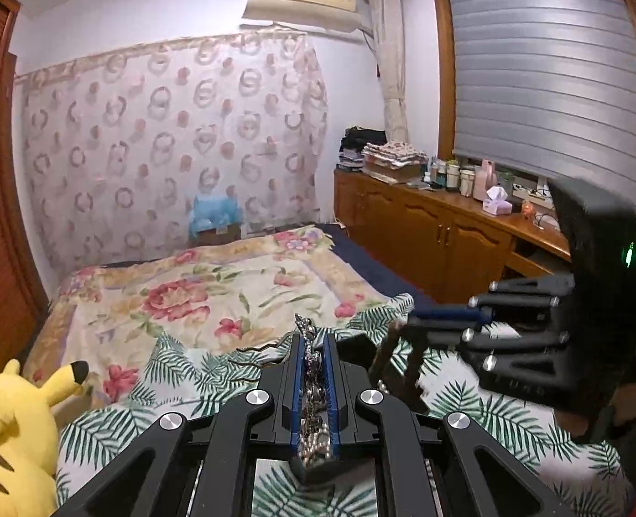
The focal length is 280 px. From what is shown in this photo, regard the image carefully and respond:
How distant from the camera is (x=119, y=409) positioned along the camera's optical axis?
0.806ft

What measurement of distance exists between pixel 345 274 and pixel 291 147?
4.160 feet

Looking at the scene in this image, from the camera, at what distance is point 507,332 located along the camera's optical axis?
0.387m

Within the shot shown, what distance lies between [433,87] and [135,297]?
7.240 feet

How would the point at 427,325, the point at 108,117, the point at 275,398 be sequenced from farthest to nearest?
the point at 108,117 > the point at 427,325 > the point at 275,398

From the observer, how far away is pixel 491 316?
0.537ft

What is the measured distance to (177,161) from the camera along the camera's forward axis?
5.512 feet

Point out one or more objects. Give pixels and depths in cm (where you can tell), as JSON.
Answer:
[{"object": "yellow plush toy", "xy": [9, 441]}, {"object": "wooden cabinet", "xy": [442, 241], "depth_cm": 142.4}, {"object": "blurred brown bead bracelet", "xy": [394, 366]}, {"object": "silver chain ornament", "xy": [310, 373]}]

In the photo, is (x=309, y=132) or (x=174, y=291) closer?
(x=174, y=291)

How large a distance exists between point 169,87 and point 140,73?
0.256 m

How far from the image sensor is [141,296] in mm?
967

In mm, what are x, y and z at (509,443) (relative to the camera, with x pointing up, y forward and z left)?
(-209, 214, -223)

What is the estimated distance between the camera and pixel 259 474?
0.680 feet

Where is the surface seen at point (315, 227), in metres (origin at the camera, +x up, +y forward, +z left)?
(0.168, 1.542, 0.011)

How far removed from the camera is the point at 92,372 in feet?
1.837

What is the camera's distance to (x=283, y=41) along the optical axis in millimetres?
1618

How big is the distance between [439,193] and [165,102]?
1860 mm

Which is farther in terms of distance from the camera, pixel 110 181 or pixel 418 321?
pixel 110 181
